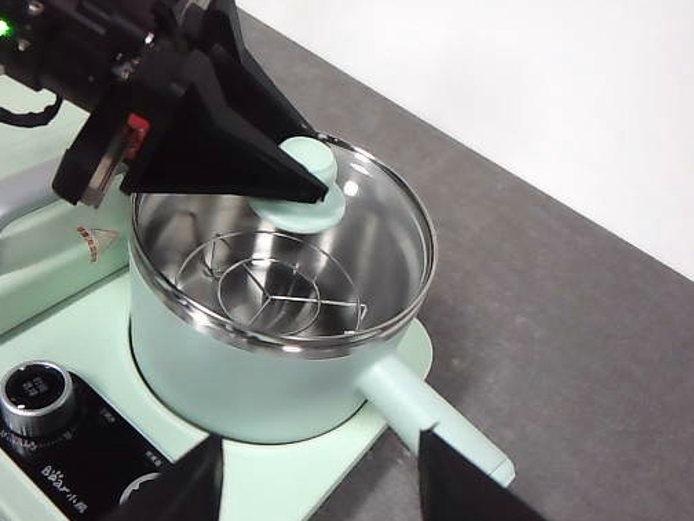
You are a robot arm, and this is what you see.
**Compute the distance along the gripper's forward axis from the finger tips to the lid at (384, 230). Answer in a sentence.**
The fingertips would come level with the lid at (384, 230) after a forward move of 9.0 in.

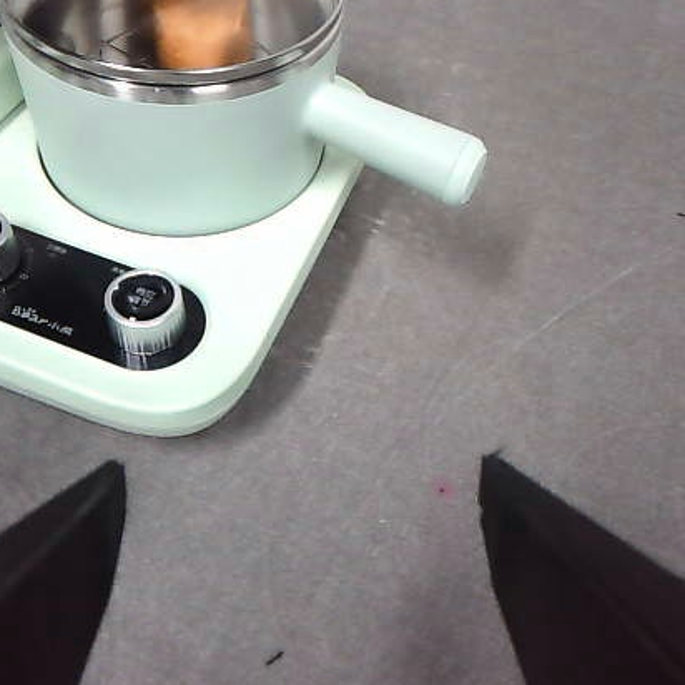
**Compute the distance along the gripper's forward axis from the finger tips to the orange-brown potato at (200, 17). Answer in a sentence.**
The fingertips would come level with the orange-brown potato at (200, 17) after a forward move of 10.2 in.

